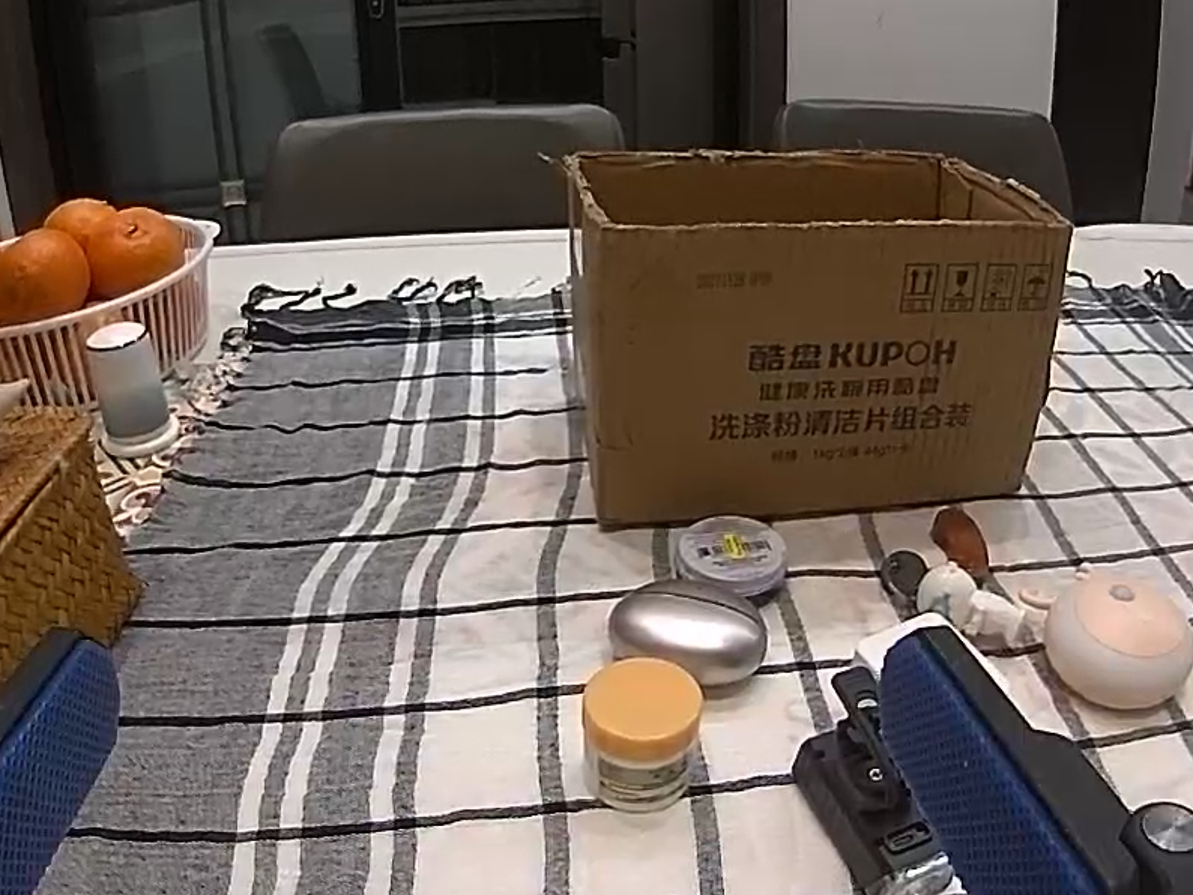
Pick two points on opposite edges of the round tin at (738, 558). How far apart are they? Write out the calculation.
Physical size ≈ 5.0 cm
Endpoints: (672, 558), (785, 558)
Size in the image = 785 - 672 = 113 px
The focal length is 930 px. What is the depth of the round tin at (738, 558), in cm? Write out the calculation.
Distance from the camera = focal length × physical size / size in the image = 930 × 5.0 / 113 = 41.2 cm
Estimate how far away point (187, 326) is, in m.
0.632
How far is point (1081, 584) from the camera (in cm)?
32.8
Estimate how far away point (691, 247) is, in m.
0.374
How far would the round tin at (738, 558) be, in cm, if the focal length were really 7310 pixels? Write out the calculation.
Distance from the camera = focal length × physical size / size in the image = 7310 × 5.0 / 113 = 323.5 cm
